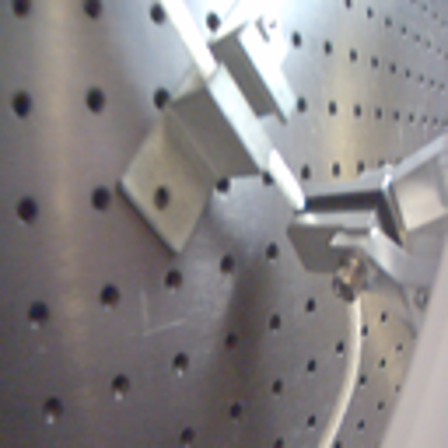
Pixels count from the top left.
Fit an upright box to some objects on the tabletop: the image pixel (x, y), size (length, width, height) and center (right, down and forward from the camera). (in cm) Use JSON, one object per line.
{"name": "metal angle bracket", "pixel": [208, 134], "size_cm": [4.2, 3.0, 2.9], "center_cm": [-0.9, -1.6, 12.3]}

